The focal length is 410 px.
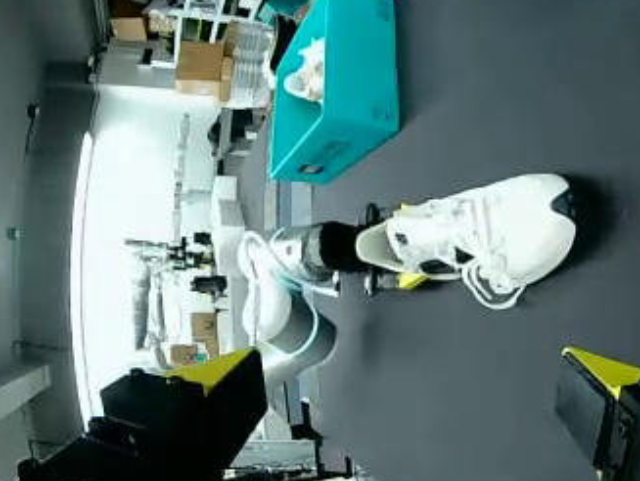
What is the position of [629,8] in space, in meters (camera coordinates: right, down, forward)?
(0.274, -0.215, 0.252)

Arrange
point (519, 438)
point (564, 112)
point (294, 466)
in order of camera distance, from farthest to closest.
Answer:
point (294, 466), point (519, 438), point (564, 112)

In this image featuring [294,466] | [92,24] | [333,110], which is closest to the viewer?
[333,110]

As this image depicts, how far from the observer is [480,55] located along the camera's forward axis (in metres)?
0.47

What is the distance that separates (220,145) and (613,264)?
4391mm

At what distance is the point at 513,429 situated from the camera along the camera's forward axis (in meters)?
0.41

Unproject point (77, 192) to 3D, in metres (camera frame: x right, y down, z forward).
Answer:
(-3.039, -0.498, 4.421)

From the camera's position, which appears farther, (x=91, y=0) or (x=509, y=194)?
(x=91, y=0)

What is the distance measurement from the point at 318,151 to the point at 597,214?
21.52 inches

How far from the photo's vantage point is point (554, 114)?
355 mm

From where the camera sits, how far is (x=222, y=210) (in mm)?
2349

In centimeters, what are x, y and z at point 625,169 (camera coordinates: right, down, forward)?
(26.1, -5.9, 28.0)

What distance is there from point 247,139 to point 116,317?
267.8cm

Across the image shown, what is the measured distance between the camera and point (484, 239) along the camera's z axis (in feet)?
1.20

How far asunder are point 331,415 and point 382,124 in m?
0.71

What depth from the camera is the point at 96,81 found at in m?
4.46

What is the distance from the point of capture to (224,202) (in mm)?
2433

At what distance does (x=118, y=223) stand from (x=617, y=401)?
17.066 feet

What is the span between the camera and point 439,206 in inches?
15.97

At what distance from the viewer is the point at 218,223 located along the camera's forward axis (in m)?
2.27

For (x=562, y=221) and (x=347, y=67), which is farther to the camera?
(x=347, y=67)

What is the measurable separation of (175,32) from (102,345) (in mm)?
3798

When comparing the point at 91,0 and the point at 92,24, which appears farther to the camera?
the point at 92,24
